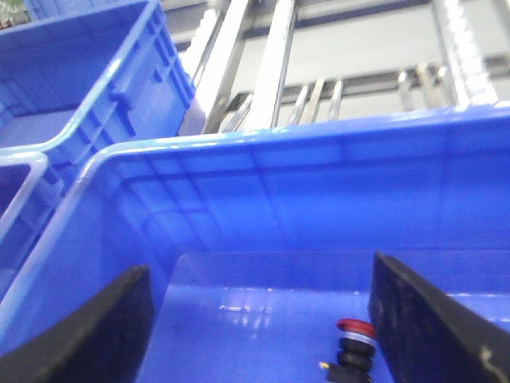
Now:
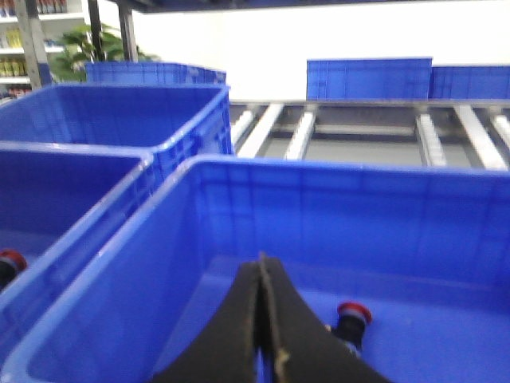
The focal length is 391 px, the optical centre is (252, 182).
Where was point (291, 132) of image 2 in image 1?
[267, 26]
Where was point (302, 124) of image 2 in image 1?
[277, 15]
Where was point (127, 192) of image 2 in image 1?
[11, 235]
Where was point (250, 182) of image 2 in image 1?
[186, 172]
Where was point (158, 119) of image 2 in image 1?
[89, 59]
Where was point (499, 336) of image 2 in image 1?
out of view
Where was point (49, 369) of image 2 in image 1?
out of view
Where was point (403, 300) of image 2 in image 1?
hidden
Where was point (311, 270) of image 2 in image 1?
[301, 255]
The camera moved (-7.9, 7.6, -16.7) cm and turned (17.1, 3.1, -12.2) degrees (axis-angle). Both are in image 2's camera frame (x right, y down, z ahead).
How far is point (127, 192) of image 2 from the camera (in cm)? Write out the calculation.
Same point in image 1: (11, 235)
Lens distortion: small
Without the rotation = (11, 235) rotated by (-17.1, -3.1, 12.2) degrees = (-57, 303)
Parallax in x = -57 - 127 = -184 px
Pixels from centre = -57 - 252 = -309 px
Depth = (focal length * move right - pixels from centre * move ahead) / parallax = (391 * (-7.9) - (-309) * (-16.7)) / (-184) = (-3088.9 - 5160.3) / (-184) = -8249.2 / (-184) = 44.8 cm
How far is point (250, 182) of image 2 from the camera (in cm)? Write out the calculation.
Same point in image 1: (186, 172)
Lens distortion: small
Without the rotation = (186, 172) rotated by (-17.1, -3.1, 12.2) degrees = (152, 274)
Parallax in x = 152 - 250 = -98 px
Pixels from centre = 152 - 252 = -100 px
Depth = (focal length * move right - pixels from centre * move ahead) / parallax = (391 * (-7.9) - (-100) * (-16.7)) / (-98) = (-3088.9 - 1670) / (-98) = -4758.9 / (-98) = 48.6 cm
